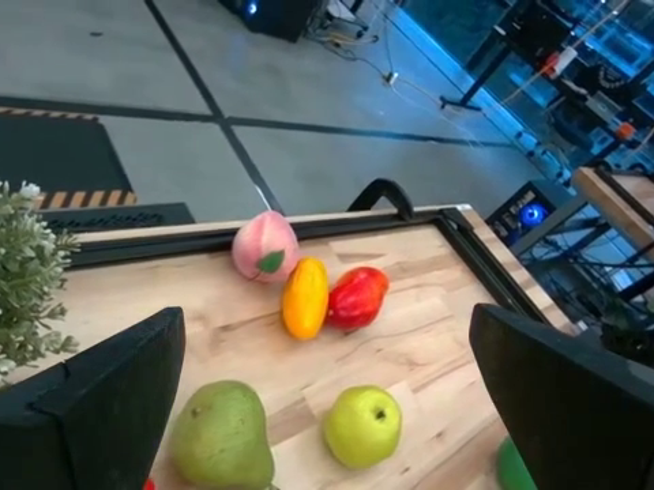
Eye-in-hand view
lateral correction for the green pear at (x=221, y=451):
Left
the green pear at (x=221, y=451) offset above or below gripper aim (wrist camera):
Down by 197 mm
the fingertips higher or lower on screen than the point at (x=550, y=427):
Higher
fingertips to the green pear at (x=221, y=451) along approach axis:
159 mm
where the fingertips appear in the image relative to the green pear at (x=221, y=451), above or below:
Above
